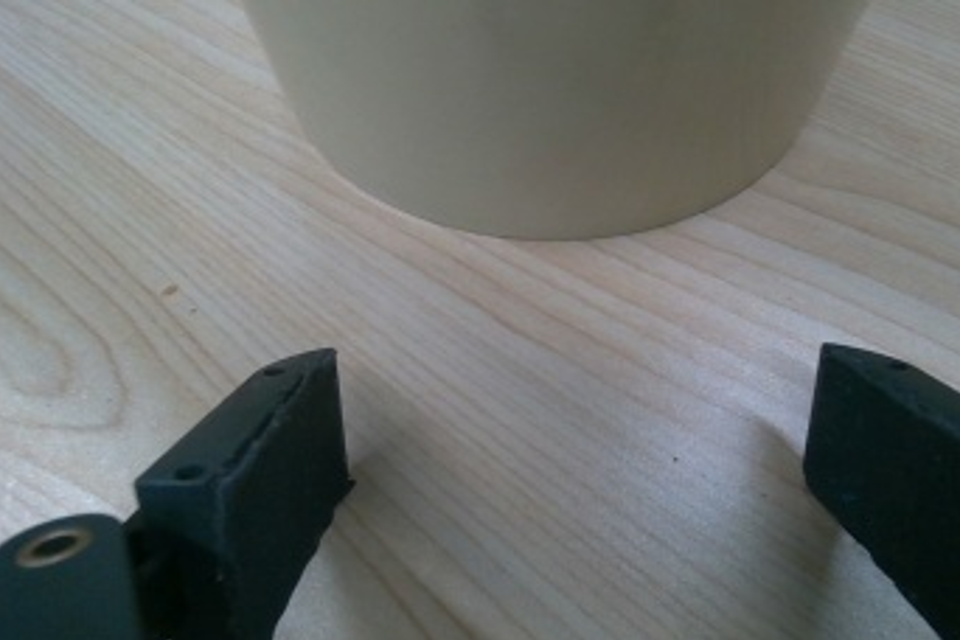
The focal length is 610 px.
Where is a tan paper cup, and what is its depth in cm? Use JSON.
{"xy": [531, 119], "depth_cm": 10.0}
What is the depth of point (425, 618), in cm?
9.2
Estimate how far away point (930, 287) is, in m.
0.121
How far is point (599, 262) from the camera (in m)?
0.124
